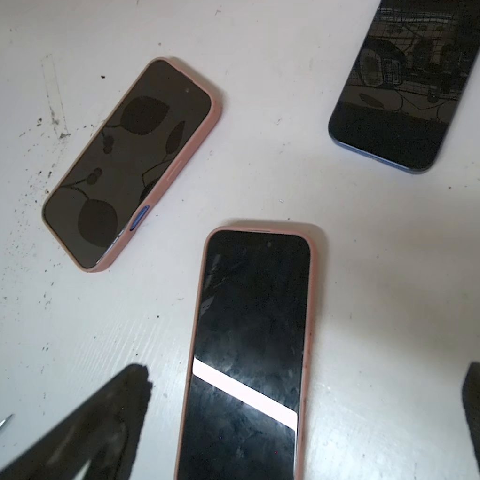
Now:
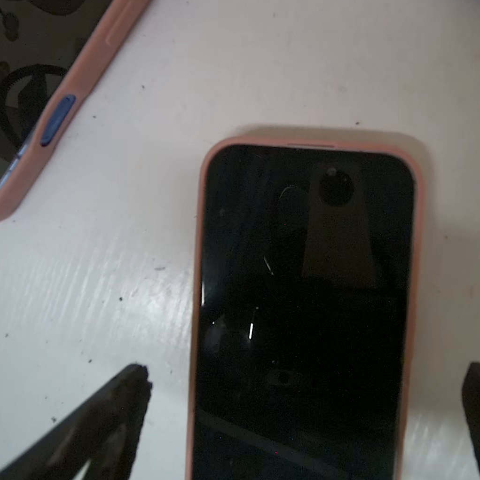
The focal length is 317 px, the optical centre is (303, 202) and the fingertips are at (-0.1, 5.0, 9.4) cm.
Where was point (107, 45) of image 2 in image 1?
[167, 180]
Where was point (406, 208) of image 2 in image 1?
[306, 265]
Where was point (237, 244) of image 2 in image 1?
[219, 285]
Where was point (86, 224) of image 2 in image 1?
[145, 274]
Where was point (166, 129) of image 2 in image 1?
[191, 221]
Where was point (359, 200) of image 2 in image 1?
[283, 262]
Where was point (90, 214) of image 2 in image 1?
[147, 268]
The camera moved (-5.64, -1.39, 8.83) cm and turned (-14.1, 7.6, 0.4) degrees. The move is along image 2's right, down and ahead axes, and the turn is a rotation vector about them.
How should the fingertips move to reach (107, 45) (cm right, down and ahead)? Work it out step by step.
Same point in image 1: (167, 180)
Lens distortion: small, but non-square pixels can throw off triangulation
Estimated depth ~ 11.2 cm
Right of the camera ~ -7.0 cm
Down from the camera ~ -5.2 cm
Offset = (right, down, depth) - fingertips = (-7.0, -5.2, 11.2) - (-0.1, 5.0, 9.4) = (-6.9, -10.2, 1.8) cm
Between the fingers? no
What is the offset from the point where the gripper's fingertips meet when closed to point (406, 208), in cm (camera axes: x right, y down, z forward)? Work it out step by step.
Same point in image 1: (306, 265)
Lens distortion: small
Corrected for the turn = (306, 265) rotated by (14.1, -7.6, -0.4) degrees = (264, 186)
Disparity in x = 264 - 406 = -142 px
Pixels from centre = 264 - 303 = -39 px
Depth = (focal length * move right - pixels from centre * move ahead) / disparity = (317 * (-5.64) - (-39) * 8.83) / (-142) = (-1787.88 - (-344.37)) / (-142) = -1443.51 / (-142) = 10.2 cm
Right of the camera = (x - centre x) * depth / focal length = (406 - 303) * 10.2 / 317 = 3.3 cm
Down from the camera = (y - centre y) * depth / focal length = (208 - 202) * 10.2 / 317 = 0.2 cm
Offset = (right, down, depth) - fingertips = (3.3, 0.2, 10.2) - (-0.1, 5.0, 9.4) = (3.4, -4.8, 0.8) cm
Between the fingers? no
